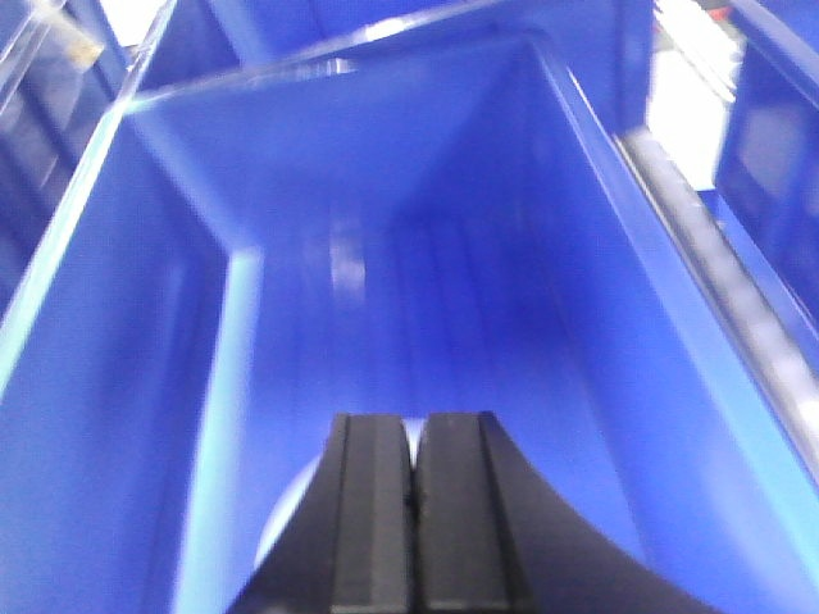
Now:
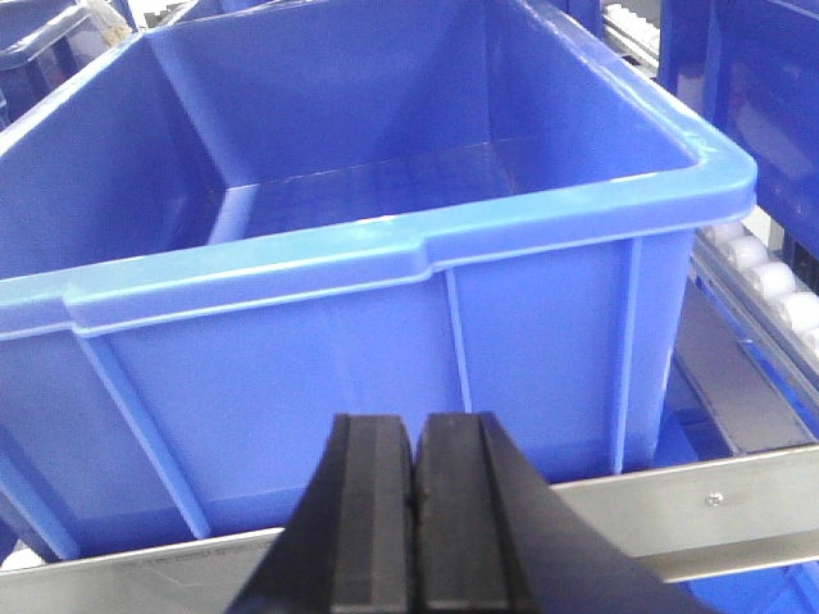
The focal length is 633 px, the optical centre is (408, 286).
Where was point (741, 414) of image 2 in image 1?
out of view
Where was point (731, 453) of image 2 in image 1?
out of view
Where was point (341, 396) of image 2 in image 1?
out of view
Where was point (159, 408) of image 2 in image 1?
out of view
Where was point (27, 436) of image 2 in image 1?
out of view
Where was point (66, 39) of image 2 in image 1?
[28, 79]
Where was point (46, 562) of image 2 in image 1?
out of view
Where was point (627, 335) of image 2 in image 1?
out of view
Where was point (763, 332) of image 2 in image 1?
out of view
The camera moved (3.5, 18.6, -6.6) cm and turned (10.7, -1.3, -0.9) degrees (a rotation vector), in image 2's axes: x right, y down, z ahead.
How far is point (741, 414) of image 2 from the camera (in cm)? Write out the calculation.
In image 1: out of view, so can't triangulate
Estimated depth ~ 31.3 cm
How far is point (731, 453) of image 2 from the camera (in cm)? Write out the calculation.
In image 1: out of view, so can't triangulate
Estimated depth ~ 30.0 cm
